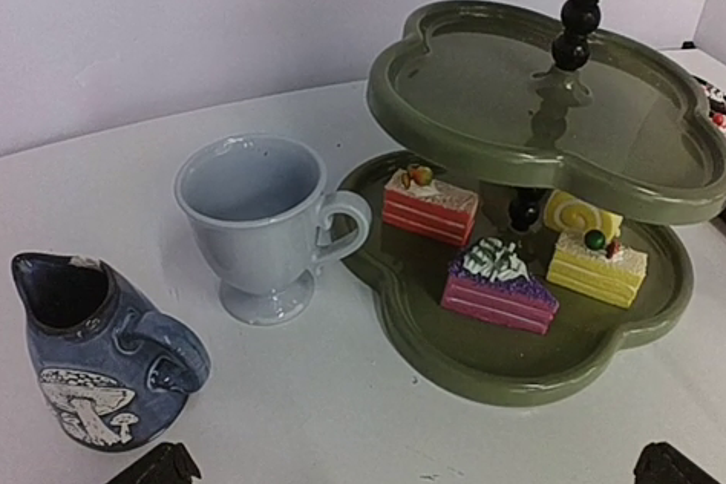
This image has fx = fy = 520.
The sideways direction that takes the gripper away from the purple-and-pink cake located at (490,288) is left.
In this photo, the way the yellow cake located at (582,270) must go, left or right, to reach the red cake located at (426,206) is left.
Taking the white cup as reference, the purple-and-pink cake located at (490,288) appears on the right side in the photo.
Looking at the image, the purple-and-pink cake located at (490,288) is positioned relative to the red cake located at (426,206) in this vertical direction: down.
